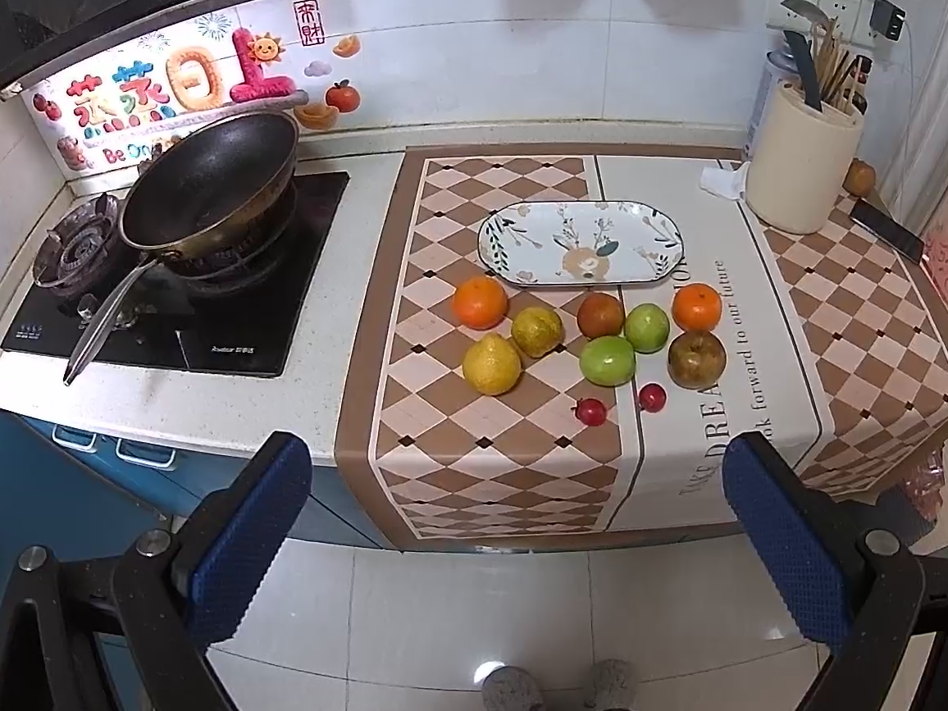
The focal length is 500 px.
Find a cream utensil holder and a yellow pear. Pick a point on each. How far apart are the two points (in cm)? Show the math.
Cream utensil holder: pixel (803, 170), depth ≈ 62.3 cm
Yellow pear: pixel (491, 365), depth ≈ 51.4 cm
Gap across the image ≈ 50.3 cm
Depth gap = 62.3 − 51.4 = 10.9 cm
Straight-line distance = √(gap across the image² + depth gap²) = √(50.3² + 10.9²) = 51.5 cm
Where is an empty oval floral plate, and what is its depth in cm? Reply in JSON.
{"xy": [581, 244], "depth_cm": 68.5}
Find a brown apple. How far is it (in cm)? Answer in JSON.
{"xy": [696, 359], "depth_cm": 50.9}
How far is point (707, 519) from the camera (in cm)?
67.5
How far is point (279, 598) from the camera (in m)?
1.007
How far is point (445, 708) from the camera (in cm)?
85.1
